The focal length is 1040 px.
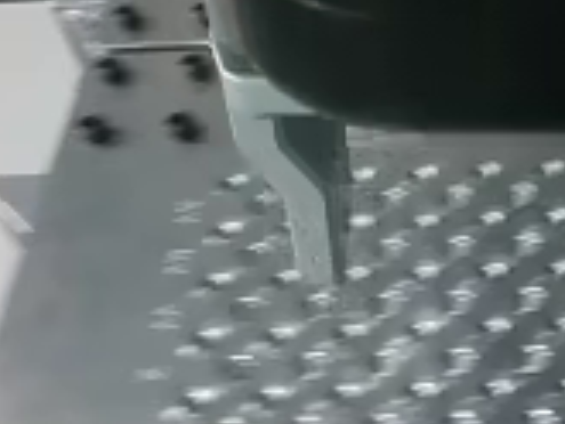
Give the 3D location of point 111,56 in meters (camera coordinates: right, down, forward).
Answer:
(-0.060, -0.056, 0.389)

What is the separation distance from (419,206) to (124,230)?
0.091m

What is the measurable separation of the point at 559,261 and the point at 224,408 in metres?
0.102

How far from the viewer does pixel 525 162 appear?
31.9 cm

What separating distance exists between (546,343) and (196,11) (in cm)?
19.6

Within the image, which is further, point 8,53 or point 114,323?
point 8,53

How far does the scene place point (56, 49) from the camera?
155.9cm

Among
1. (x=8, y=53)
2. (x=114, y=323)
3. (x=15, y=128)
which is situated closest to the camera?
(x=114, y=323)

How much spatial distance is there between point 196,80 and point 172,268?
0.278ft

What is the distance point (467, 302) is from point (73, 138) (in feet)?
0.496

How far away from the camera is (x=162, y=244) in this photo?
0.325 metres

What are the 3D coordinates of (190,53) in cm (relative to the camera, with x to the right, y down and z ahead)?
(-3.2, -5.7, 38.0)

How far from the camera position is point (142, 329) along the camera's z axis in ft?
1.000

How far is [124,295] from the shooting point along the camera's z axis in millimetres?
314

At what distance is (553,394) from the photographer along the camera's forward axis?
10.35 inches

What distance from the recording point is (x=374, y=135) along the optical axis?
0.340 m

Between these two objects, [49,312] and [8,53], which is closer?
[49,312]

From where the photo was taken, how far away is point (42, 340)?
309 mm

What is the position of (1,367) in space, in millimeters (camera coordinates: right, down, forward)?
(-76, 43, 305)

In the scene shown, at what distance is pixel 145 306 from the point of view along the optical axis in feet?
1.018

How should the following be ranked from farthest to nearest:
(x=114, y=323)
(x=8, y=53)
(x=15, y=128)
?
1. (x=8, y=53)
2. (x=15, y=128)
3. (x=114, y=323)

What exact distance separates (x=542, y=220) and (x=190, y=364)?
0.358ft
